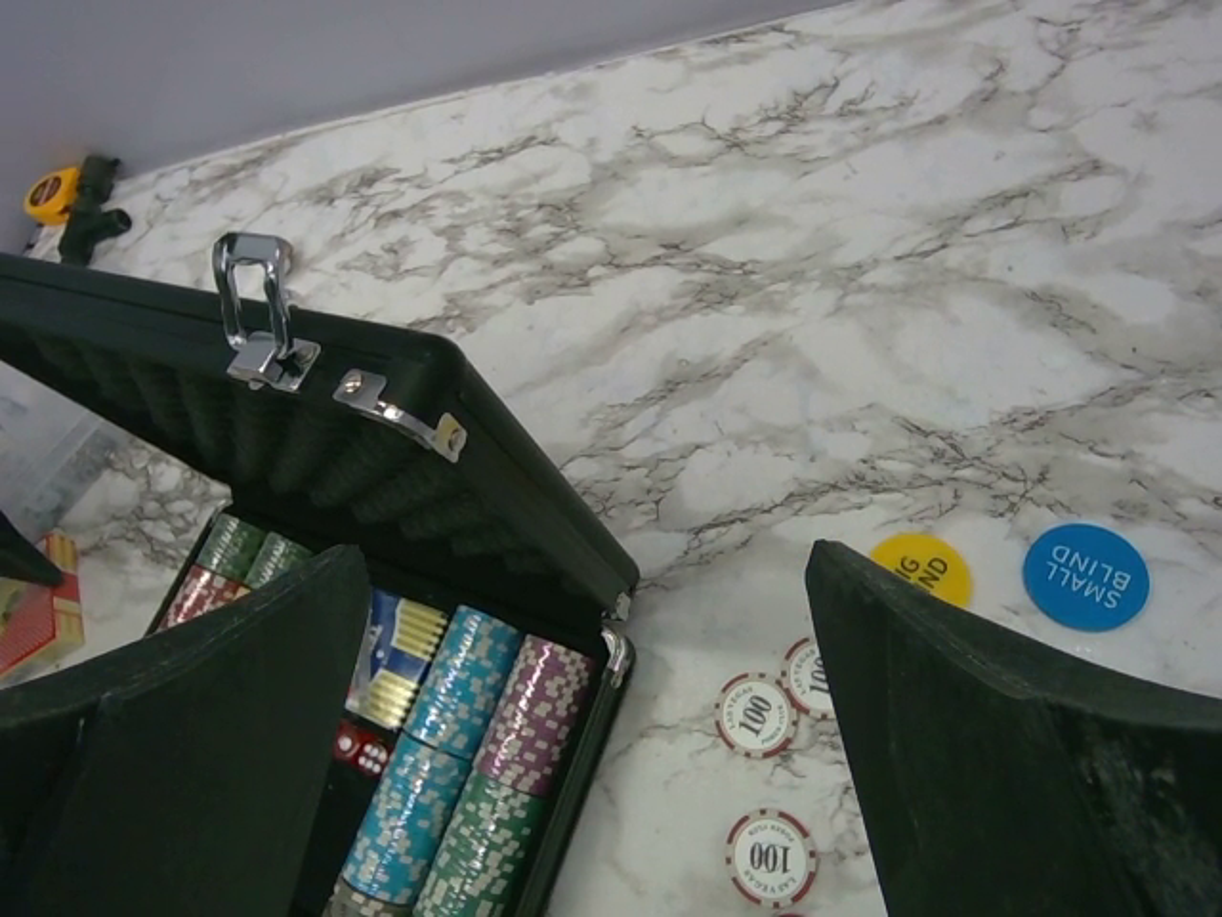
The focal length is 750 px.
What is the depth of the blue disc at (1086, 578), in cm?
35.0
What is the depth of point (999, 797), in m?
0.075
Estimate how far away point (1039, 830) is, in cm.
6.8
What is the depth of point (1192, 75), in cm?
43.5
